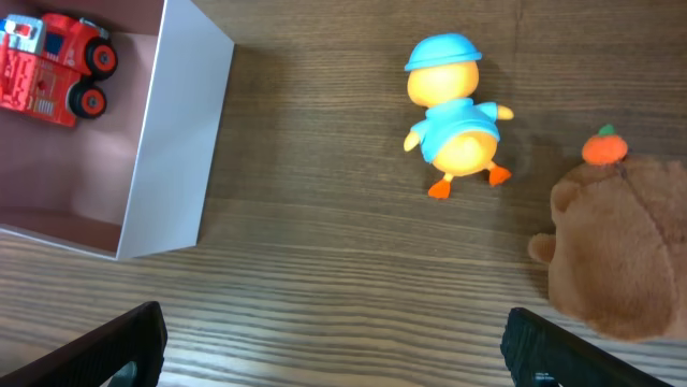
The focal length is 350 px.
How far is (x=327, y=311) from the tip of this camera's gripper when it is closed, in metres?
0.209

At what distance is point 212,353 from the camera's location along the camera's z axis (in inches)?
12.23

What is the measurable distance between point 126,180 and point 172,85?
0.452 feet

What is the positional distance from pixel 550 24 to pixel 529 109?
0.069 m

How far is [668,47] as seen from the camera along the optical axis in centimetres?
25.5

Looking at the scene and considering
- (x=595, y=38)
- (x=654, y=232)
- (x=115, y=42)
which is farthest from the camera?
(x=115, y=42)

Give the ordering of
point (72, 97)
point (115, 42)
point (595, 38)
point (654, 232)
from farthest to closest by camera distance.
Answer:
point (115, 42) → point (72, 97) → point (595, 38) → point (654, 232)

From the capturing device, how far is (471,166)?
0.241 meters

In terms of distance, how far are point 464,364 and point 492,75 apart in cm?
22.9

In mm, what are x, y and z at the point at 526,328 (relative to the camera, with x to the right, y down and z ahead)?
(46, 33, 85)

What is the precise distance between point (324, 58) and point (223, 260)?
0.656ft

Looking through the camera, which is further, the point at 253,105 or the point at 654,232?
the point at 253,105

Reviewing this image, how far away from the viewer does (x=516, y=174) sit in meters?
0.270

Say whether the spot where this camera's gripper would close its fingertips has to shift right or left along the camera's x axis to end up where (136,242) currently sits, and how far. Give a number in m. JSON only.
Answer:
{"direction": "left", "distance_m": 0.143}

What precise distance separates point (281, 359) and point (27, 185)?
0.300 m

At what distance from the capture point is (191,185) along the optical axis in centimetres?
29.7

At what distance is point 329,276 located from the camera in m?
0.294

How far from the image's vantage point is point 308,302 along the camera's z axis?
0.296 metres

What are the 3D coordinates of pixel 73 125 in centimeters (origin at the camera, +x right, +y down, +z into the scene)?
(-24.7, -6.2, 31.9)

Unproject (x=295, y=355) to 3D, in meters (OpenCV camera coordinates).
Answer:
(-0.038, 0.139, 0.296)

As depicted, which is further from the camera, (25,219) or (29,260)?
(29,260)

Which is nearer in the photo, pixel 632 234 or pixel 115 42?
pixel 632 234

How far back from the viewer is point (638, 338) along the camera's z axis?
0.627 feet

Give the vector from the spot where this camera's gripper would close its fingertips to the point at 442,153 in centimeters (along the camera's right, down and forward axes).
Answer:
(7.1, -6.2, 14.6)

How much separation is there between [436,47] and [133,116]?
0.935 ft

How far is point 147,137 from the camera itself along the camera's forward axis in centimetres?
23.4

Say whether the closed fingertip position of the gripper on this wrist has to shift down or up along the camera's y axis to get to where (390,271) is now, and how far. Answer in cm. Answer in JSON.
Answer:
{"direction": "down", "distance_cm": 3.0}
